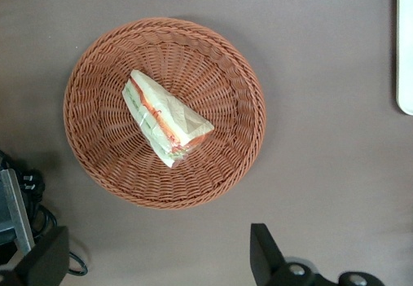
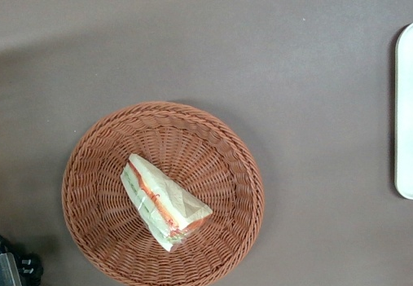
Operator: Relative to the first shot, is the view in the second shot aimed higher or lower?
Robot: higher
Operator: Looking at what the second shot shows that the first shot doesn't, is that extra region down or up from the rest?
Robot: up
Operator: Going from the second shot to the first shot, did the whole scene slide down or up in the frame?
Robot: up
